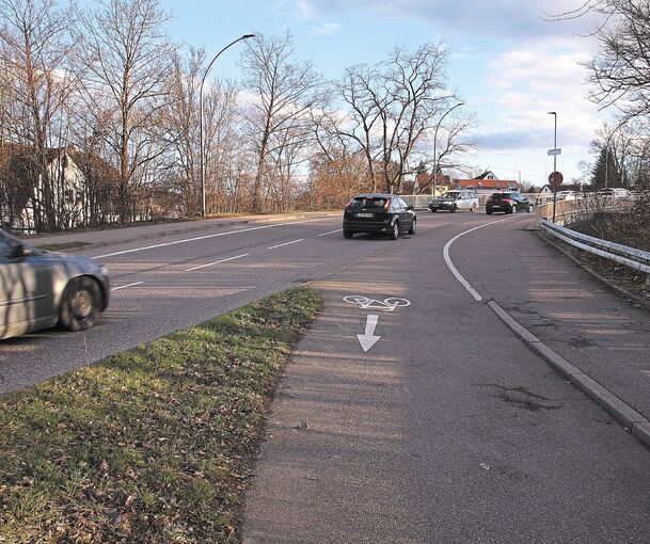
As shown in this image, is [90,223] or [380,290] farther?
[90,223]

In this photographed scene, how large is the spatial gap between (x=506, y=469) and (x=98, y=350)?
4.52m

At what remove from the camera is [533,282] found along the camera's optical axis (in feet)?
40.3

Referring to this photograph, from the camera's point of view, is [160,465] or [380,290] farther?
[380,290]

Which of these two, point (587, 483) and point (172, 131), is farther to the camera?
point (172, 131)

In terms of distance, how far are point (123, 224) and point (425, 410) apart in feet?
74.4

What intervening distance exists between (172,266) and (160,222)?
14045 millimetres

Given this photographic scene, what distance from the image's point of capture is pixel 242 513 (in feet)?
10.6

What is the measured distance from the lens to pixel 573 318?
877cm

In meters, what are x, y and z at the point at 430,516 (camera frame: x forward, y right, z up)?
(3.23, 0.59, -1.37)

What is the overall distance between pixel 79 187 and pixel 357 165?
37.6 meters

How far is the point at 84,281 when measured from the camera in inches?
291

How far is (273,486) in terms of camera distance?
3.53m

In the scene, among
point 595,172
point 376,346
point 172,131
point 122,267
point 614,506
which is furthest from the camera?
point 595,172

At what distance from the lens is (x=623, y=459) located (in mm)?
4020

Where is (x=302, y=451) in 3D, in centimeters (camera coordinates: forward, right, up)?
(404, -16, -126)

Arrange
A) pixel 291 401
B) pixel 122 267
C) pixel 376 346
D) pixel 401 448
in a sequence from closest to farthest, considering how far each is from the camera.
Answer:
1. pixel 401 448
2. pixel 291 401
3. pixel 376 346
4. pixel 122 267

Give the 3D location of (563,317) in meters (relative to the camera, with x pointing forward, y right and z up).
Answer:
(8.84, 3.65, -0.70)

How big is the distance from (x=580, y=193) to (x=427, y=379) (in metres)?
30.8

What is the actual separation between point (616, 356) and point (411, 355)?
7.70 ft

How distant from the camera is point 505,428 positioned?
4.53 m

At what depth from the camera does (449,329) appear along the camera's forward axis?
26.2 ft

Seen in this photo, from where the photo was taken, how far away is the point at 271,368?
5.79 meters
